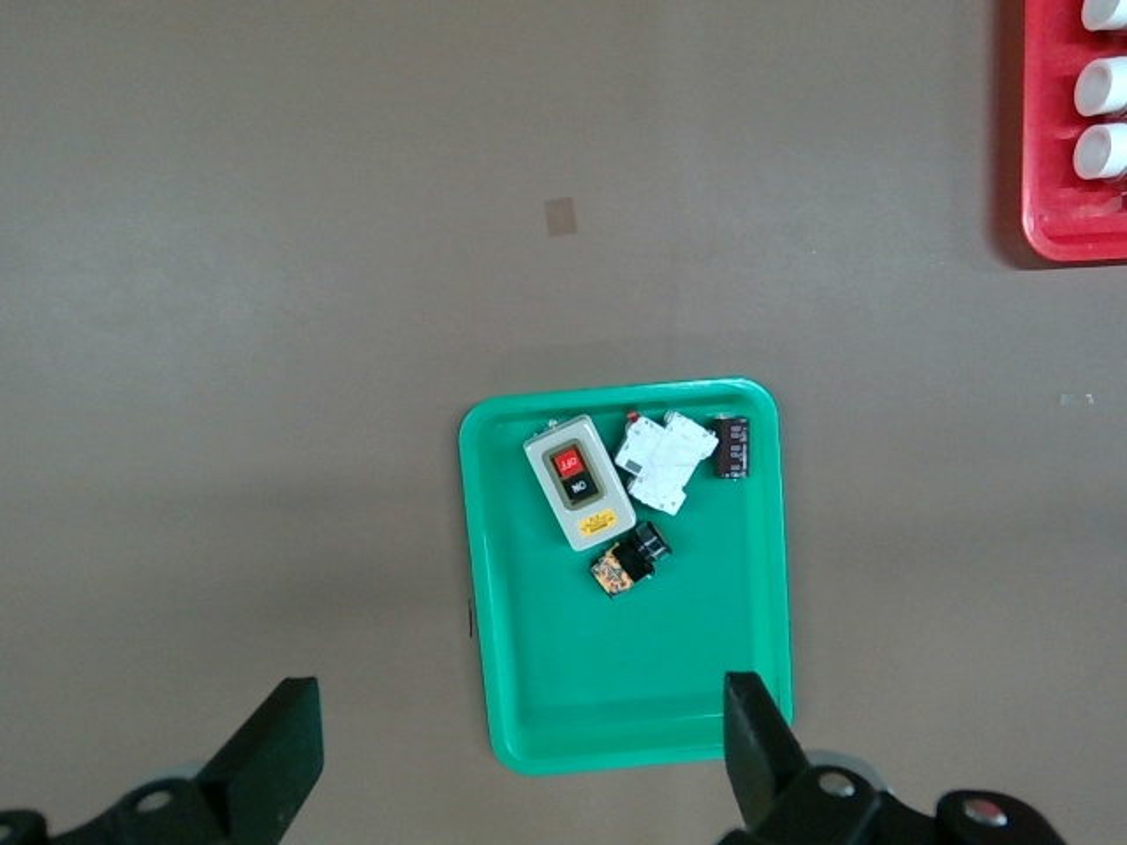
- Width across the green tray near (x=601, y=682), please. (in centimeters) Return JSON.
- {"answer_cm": 26.4}
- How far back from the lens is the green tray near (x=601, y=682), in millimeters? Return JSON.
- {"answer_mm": 610}
